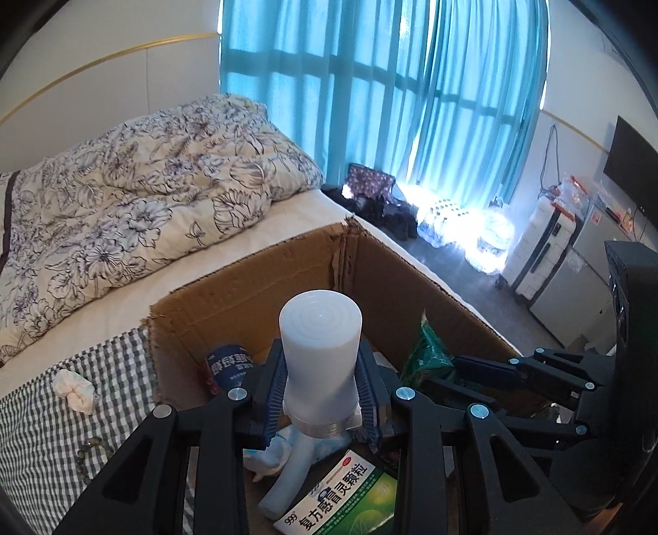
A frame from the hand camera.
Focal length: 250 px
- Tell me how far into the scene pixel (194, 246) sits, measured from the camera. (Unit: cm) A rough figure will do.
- ~43 centimeters
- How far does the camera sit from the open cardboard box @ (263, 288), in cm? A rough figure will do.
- ~25 centimeters
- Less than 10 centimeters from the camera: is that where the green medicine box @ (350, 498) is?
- no
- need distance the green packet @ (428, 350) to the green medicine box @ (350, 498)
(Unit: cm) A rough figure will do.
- ~13 centimeters
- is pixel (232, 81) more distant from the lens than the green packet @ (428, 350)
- yes
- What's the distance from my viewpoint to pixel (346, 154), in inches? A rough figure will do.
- ~66 inches
